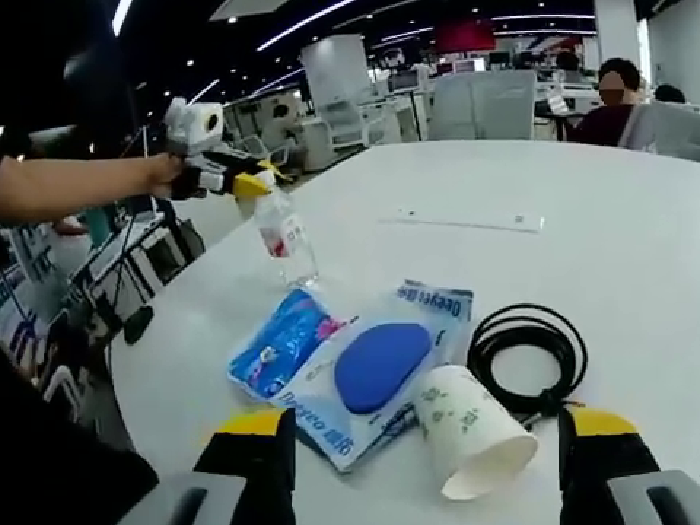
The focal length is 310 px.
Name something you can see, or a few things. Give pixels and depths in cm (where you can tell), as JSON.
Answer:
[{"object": "clear plastic bottle", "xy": [285, 239]}, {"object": "white paper cup", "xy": [470, 432], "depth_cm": 15.3}, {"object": "big white table", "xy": [686, 254]}, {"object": "coiled black cable", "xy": [525, 349]}, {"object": "smaller blue packet", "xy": [274, 341], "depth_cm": 33.4}]

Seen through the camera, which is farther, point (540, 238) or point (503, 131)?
point (503, 131)

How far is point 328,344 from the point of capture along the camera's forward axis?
0.329 metres

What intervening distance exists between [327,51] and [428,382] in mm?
5455

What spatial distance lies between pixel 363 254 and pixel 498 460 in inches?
15.14

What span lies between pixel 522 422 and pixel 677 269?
0.333 meters

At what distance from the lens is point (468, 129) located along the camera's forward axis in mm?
1078

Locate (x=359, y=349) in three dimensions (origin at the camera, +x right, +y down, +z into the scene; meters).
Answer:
(0.008, 0.089, 0.311)

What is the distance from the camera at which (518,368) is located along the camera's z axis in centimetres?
24.4

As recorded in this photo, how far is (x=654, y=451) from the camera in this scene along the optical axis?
11.7 centimetres

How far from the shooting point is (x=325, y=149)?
3940 mm

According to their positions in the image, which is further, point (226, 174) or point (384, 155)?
point (384, 155)

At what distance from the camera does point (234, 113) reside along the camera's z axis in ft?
15.336

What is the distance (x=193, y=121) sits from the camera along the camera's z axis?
1.100ft

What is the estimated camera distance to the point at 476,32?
9.132 ft

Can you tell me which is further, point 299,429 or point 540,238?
point 540,238

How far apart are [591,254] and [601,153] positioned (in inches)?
23.62

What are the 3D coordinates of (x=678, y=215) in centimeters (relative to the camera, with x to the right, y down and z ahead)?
(59.1, -10.1, 32.0)
